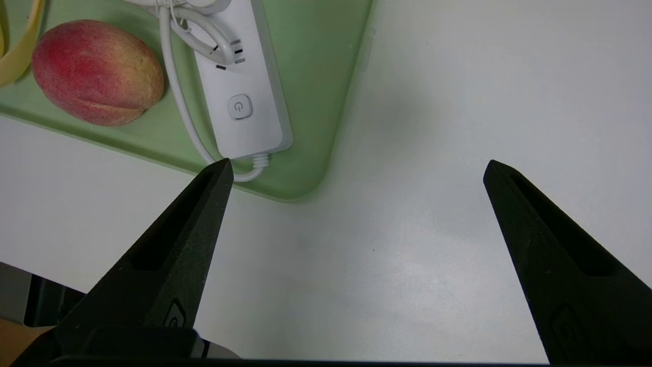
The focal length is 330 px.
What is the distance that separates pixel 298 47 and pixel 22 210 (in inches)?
11.74

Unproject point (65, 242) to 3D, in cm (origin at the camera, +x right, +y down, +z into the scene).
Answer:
(-24.3, 5.3, 30.2)

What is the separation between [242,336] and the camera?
282 mm

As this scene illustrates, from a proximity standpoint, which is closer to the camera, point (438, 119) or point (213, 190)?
point (213, 190)

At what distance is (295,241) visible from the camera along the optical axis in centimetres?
26.5

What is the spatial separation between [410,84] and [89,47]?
0.695 ft

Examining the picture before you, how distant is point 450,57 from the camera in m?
0.23

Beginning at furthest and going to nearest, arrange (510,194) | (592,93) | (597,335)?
1. (592,93)
2. (510,194)
3. (597,335)

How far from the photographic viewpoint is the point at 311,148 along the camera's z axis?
254mm

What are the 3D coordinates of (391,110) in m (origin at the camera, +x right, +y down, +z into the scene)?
(0.046, -0.055, 0.243)

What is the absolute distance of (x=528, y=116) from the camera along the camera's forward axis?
22.8 cm

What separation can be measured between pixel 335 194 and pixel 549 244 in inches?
7.26

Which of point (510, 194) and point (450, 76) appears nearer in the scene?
point (510, 194)

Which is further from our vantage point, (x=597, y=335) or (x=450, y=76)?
(x=450, y=76)

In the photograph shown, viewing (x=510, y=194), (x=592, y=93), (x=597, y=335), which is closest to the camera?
(x=597, y=335)

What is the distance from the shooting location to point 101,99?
0.704 feet

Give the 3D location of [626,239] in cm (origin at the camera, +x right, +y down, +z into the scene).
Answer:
(20.6, 3.7, 22.6)

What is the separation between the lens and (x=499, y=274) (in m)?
0.24

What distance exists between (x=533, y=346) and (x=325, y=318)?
157 millimetres

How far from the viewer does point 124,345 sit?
5.4cm

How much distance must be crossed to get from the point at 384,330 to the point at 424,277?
0.05 meters

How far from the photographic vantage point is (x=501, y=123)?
0.23 metres

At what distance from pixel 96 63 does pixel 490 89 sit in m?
0.26
